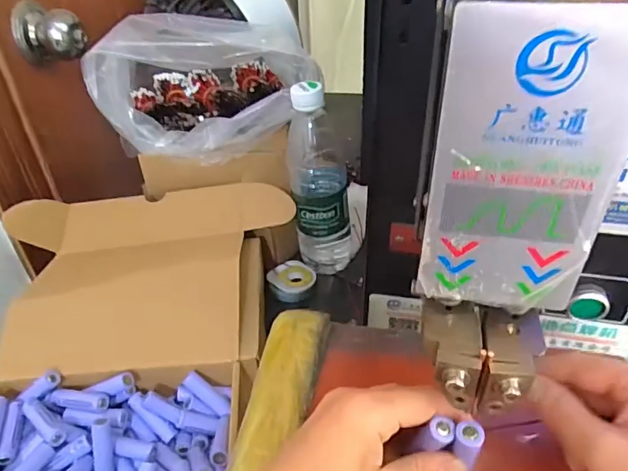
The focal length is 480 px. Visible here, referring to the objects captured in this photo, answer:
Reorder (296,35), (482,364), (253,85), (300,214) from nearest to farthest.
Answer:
(482,364), (300,214), (253,85), (296,35)

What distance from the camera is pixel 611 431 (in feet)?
0.756

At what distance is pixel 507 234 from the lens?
0.663 ft

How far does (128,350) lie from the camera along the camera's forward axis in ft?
1.991

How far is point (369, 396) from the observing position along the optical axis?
23.9 cm

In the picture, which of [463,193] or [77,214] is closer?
[463,193]

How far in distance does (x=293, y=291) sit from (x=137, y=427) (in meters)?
0.216

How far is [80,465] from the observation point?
372mm

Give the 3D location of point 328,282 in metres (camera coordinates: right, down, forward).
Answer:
(0.018, 0.057, 0.587)

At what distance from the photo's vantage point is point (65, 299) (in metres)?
0.539

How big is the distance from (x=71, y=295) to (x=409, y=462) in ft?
1.446

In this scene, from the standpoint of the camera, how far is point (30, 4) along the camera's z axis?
0.593 meters

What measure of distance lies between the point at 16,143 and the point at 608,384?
2.083ft

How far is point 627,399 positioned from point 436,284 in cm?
11.8

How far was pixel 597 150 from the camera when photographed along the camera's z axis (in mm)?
174

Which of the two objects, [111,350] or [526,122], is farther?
[111,350]

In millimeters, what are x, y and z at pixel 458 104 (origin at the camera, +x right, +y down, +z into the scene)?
(52, -47, 175)

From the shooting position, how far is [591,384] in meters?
0.257

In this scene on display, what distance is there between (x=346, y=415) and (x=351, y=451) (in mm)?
16

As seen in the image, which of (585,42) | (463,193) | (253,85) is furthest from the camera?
(253,85)

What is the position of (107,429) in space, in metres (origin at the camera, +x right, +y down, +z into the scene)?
(-0.162, 0.152, 0.375)

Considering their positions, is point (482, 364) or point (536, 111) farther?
point (482, 364)

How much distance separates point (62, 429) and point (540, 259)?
36.6 cm
